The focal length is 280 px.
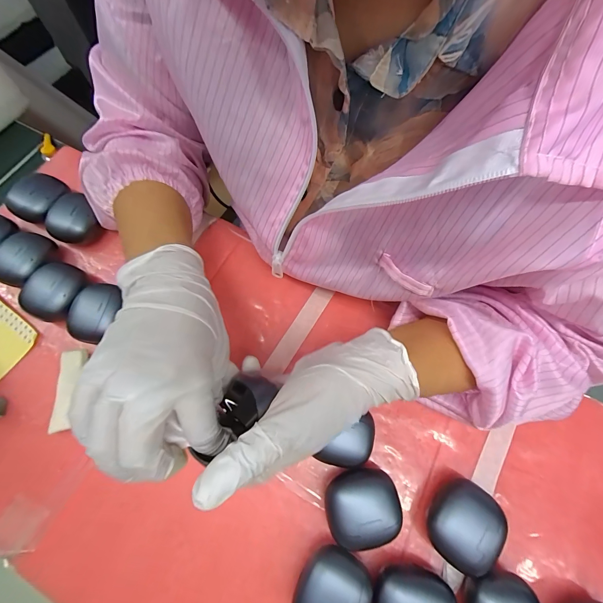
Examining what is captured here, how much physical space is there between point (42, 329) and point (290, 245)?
0.26 m

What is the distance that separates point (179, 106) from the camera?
0.25 m

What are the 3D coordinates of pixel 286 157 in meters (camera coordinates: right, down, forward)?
(-0.011, -0.105, 0.206)

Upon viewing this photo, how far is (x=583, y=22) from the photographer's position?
91mm

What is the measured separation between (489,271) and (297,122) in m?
0.16

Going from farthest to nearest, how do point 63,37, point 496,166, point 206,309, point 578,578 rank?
point 63,37, point 578,578, point 206,309, point 496,166

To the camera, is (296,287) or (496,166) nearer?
(496,166)

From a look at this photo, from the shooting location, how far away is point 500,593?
0.20 metres

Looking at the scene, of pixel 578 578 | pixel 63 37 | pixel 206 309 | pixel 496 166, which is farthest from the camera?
pixel 63 37

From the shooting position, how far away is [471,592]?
0.20 m

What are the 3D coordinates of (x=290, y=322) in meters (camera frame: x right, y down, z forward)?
(-0.012, 0.022, 0.287)

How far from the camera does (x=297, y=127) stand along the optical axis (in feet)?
0.64

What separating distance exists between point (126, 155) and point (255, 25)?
0.471 ft

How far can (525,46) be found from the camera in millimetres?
110

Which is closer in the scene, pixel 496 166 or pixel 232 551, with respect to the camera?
pixel 496 166

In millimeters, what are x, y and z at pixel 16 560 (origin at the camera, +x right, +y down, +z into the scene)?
(-220, 200, 217)

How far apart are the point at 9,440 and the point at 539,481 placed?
462 mm

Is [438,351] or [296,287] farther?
[296,287]

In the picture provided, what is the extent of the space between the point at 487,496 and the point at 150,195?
0.37m

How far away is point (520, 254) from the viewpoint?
0.479ft

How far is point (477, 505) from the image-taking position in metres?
0.21

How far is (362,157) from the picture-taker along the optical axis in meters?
0.20

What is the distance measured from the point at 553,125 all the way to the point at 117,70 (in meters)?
0.31
